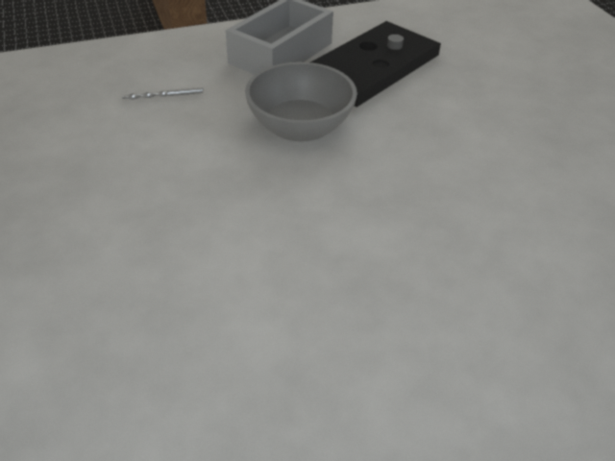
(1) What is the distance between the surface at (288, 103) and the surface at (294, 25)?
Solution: 14.3 cm.
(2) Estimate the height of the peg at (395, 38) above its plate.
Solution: 0.8 cm.
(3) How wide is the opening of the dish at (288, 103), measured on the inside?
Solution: 9.0 cm.
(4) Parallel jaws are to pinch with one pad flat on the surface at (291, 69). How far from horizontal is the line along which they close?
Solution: 15°.
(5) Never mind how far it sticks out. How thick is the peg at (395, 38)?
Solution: 1.5 cm.
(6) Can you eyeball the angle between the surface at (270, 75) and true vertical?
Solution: 16°.
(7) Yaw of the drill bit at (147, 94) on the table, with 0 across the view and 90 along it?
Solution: 12°.
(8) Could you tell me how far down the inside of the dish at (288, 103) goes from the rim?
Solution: 2.9 cm.
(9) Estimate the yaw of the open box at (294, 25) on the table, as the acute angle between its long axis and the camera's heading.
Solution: 35°.
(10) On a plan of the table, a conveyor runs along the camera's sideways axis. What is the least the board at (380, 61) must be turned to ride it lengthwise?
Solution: 48°.
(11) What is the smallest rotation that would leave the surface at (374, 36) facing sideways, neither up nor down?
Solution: 89°.
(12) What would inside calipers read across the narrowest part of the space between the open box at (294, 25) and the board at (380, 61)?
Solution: 1.8 cm.
